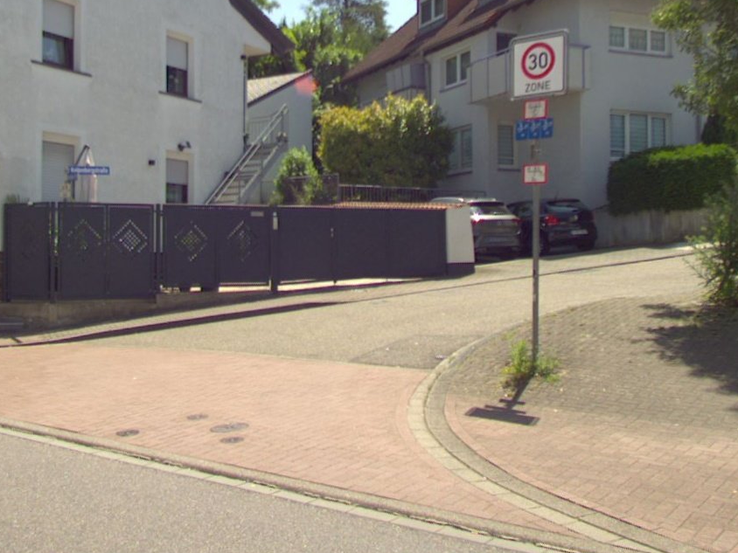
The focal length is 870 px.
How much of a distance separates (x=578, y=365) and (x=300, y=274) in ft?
27.7

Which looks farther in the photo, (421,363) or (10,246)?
(10,246)

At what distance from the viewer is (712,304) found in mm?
12408

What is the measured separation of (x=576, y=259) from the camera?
72.1 feet

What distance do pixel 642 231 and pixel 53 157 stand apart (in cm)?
1445

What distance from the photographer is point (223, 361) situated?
11.3 meters

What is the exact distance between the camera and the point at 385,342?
11.8 m

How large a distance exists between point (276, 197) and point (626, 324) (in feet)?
72.3

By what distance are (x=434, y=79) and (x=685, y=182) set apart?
9.94 meters

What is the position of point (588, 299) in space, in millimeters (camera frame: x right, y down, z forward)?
(3468, 336, 14545)

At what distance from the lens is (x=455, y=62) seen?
28.5 m

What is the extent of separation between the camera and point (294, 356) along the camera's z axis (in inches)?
445

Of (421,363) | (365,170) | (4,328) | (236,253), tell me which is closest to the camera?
(421,363)

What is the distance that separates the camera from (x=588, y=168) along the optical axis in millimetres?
24842

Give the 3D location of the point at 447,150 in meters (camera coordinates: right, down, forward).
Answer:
(2.37, -3.79, 27.27)

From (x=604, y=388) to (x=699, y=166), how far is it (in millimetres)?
15191

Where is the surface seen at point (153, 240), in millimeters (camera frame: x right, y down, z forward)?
(-4857, -774, 19216)

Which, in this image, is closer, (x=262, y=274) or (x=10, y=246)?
(x=10, y=246)

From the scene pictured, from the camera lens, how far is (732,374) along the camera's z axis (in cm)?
890

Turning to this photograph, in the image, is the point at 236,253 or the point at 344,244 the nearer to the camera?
the point at 236,253

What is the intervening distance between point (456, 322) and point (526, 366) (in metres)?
3.95

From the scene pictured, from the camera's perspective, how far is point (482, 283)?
1818 cm

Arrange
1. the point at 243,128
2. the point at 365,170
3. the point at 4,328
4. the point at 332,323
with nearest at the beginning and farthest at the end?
1. the point at 332,323
2. the point at 4,328
3. the point at 243,128
4. the point at 365,170
